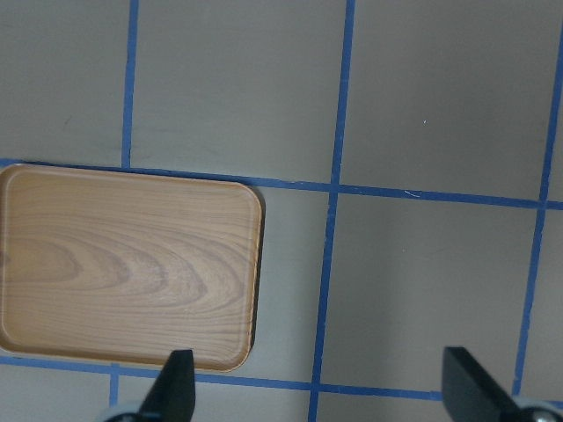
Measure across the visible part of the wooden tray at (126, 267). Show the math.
Real size: about 22.6 cm
Opposite edges: (116, 361), (133, 174)
Size in the image = sqrt((133 - 116)^2 + (361 - 174)^2) = 188 px
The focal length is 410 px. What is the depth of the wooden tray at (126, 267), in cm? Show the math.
Distance from the camera = focal length * real size / size in the image = 410 * 22.6 / 188 = 49.3 cm
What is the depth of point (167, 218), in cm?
47.9
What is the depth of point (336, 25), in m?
0.464
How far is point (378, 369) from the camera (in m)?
0.491
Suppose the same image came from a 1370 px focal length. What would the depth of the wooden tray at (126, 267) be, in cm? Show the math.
Distance from the camera = focal length * real size / size in the image = 1370 * 22.6 / 188 = 164.7 cm
